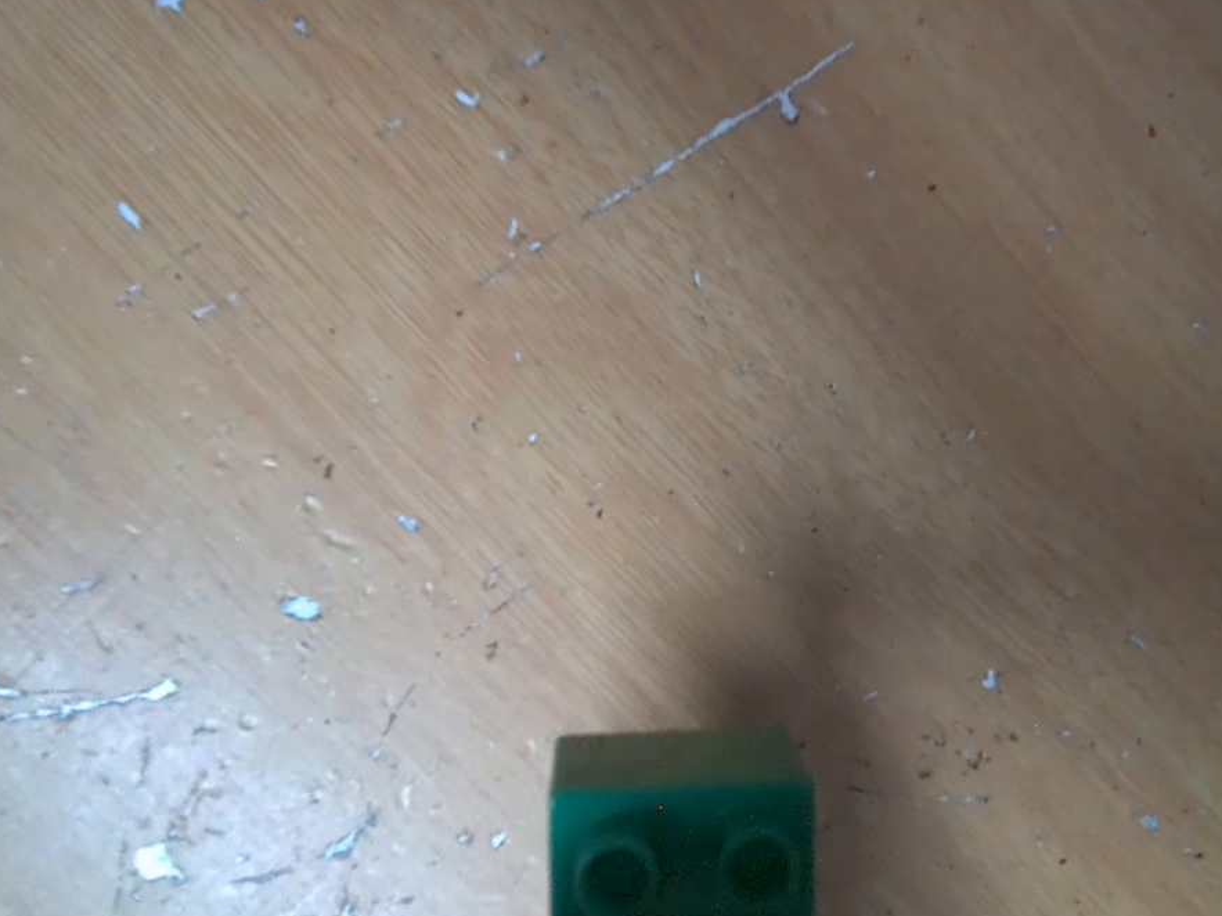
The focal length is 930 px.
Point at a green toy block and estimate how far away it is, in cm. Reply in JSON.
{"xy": [682, 814], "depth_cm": 9.8}
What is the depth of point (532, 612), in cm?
18.0
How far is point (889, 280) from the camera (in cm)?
18.4
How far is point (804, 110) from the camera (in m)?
0.180
